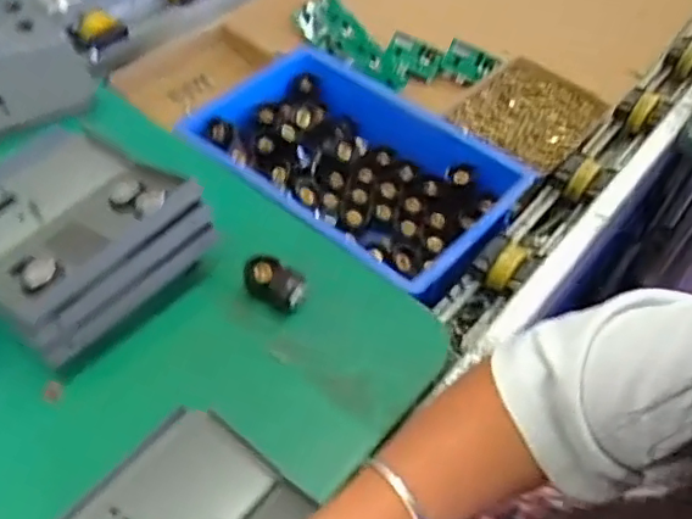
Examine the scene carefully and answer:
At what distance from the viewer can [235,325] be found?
0.55 meters

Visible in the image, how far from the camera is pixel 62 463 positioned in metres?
0.48

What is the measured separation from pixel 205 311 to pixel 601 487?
0.983ft

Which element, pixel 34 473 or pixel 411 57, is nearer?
pixel 34 473

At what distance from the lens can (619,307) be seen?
1.322ft

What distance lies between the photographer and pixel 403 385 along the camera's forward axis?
531 millimetres

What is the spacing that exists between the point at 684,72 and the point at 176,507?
81.2cm

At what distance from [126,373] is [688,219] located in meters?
0.66

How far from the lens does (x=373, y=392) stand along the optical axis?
526 mm

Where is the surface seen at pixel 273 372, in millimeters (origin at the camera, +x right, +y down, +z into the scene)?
(-54, 83, 528)

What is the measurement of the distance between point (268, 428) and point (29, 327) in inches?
7.00

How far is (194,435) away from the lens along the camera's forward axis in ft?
1.56

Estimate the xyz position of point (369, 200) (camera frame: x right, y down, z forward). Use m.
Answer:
(0.023, -0.062, 0.735)

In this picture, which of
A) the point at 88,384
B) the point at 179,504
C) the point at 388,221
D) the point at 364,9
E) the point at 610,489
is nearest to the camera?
the point at 610,489

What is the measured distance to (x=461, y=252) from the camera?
609mm

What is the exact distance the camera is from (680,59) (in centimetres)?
90.6

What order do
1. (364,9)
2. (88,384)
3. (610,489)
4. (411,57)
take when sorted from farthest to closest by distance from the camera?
(364,9)
(411,57)
(88,384)
(610,489)

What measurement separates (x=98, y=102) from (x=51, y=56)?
0.07 m

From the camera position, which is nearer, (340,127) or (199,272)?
(199,272)

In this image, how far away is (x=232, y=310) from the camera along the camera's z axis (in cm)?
55.2

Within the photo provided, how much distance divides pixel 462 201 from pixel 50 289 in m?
0.41

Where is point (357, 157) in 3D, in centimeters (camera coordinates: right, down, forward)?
(1.1, -11.0, 76.2)

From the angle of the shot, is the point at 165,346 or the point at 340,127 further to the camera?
the point at 340,127
